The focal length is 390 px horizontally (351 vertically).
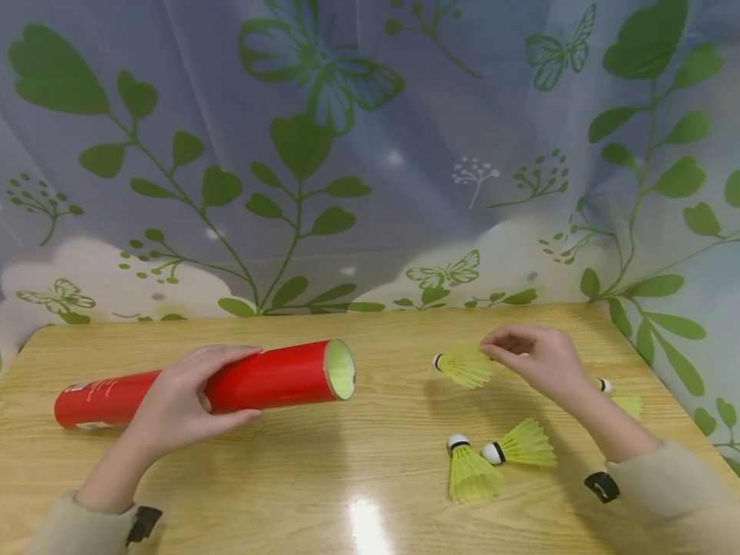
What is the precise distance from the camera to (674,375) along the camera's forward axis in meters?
0.58

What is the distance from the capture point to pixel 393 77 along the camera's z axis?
0.39m

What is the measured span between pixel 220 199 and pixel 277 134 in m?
0.12

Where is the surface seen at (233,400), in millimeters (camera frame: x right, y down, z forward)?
(-140, 140, 390)

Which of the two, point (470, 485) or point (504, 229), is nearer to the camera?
point (470, 485)

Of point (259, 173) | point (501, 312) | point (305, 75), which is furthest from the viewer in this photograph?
point (501, 312)

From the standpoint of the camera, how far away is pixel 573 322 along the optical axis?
69.4 cm

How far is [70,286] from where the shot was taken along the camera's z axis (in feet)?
1.85

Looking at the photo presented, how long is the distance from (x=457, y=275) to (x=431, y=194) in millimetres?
171

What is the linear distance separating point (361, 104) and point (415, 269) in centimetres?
28.4

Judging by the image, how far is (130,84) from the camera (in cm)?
35.6

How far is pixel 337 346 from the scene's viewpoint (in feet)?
1.27

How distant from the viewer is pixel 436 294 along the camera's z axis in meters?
0.67

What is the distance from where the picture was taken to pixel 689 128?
0.45 metres

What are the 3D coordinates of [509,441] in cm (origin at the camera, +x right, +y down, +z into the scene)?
(17.2, 22.5, 49.2)

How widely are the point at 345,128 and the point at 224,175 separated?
152 millimetres

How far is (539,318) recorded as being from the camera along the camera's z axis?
710mm

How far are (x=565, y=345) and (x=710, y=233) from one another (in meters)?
0.23

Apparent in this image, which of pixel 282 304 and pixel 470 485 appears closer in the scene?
pixel 470 485

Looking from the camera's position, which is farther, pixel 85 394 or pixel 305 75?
pixel 85 394

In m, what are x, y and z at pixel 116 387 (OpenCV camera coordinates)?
(-0.309, 0.149, 0.454)

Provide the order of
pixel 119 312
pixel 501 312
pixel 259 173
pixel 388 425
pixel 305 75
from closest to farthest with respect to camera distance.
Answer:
pixel 305 75
pixel 259 173
pixel 388 425
pixel 119 312
pixel 501 312

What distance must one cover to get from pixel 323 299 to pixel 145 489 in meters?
0.37
